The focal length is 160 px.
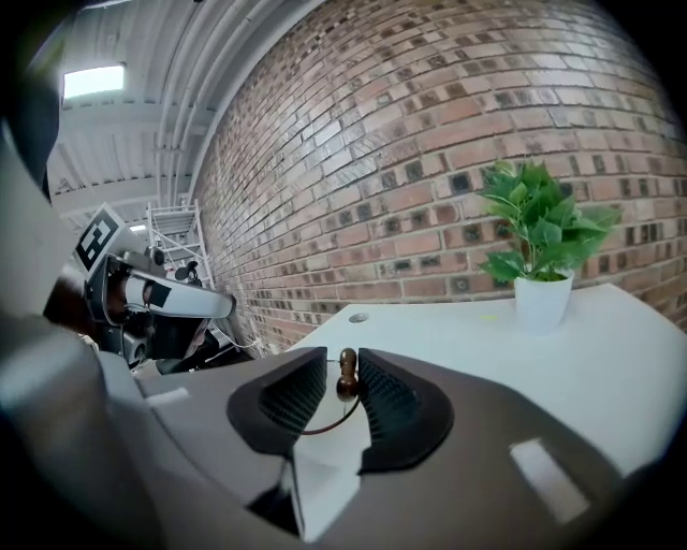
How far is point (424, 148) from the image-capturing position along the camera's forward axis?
317 millimetres

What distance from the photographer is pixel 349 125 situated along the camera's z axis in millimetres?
398

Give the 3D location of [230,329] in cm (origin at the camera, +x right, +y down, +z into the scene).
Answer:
(-146.2, 74.9, 176.1)

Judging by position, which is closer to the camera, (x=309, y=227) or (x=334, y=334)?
(x=334, y=334)

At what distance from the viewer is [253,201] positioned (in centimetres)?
76.8

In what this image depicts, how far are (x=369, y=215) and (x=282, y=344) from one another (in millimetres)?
942

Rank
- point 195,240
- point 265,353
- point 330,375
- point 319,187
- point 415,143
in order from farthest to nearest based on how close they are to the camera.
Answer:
point 195,240, point 265,353, point 319,187, point 415,143, point 330,375

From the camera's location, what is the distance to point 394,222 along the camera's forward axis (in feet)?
1.36

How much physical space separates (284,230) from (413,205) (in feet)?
1.72

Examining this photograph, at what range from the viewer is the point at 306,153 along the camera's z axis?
51.1cm

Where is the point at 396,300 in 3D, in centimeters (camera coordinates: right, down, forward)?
(15.5, 8.7, 46.5)

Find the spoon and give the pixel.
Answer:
(348,375)

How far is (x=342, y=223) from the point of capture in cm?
50.3

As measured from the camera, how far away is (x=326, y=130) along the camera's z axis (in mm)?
443

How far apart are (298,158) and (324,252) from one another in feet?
1.25

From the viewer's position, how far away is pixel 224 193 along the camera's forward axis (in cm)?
99.0

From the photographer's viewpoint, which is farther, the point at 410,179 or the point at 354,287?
the point at 354,287

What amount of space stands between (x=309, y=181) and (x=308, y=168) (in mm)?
49
